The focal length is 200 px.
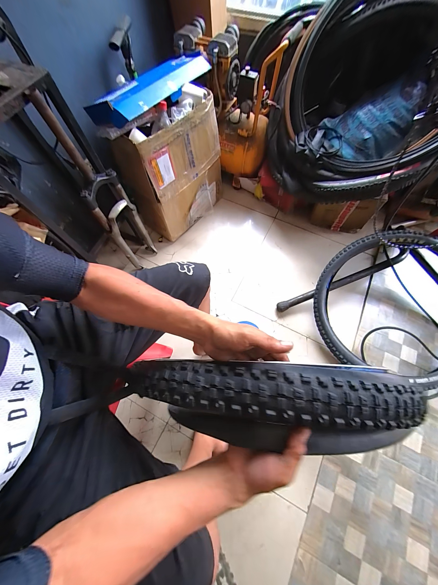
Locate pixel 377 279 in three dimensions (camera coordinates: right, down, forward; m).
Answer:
(0.816, -0.068, 1.047)

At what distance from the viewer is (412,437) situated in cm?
79.2

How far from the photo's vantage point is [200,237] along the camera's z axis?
116.3 cm

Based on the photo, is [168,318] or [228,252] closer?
[168,318]

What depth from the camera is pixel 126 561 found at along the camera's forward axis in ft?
0.77

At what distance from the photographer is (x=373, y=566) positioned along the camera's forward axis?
0.68m

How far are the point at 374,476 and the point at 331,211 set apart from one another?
1.16 metres

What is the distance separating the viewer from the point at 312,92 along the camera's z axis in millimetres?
955

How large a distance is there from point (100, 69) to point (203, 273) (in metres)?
0.95

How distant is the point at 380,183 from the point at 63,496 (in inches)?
49.53

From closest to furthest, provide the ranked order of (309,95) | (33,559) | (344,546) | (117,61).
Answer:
(33,559), (344,546), (117,61), (309,95)

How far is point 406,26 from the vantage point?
70.3 centimetres

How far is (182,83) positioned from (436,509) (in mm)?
1809

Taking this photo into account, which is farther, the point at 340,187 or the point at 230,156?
the point at 230,156

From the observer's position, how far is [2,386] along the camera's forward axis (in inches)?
9.45

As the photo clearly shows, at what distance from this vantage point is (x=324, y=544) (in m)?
0.70

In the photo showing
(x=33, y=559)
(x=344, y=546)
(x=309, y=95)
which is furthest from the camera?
(x=309, y=95)

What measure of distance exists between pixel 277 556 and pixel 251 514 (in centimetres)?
11.8

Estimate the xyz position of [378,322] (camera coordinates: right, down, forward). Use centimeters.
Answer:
(75.4, 14.1, 96.0)

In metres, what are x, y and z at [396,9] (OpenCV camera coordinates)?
(0.580, -0.924, 0.666)

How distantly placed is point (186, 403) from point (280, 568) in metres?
0.84

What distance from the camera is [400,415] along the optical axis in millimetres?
284

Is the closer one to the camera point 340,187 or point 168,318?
point 168,318
